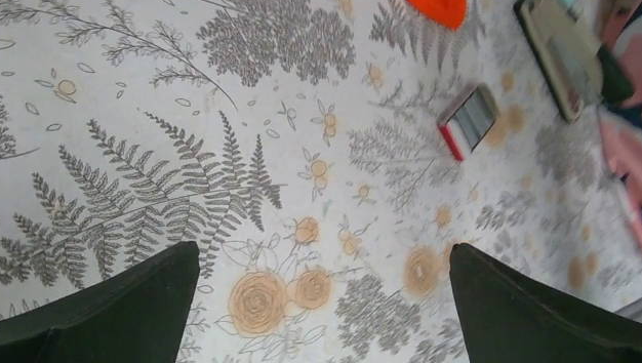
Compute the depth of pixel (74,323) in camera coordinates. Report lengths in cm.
8.0
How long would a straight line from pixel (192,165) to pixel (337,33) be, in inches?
5.9
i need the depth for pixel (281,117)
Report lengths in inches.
11.6
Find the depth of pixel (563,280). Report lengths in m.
0.484
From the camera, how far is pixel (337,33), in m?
0.328
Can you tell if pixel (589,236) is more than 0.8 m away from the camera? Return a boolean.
False
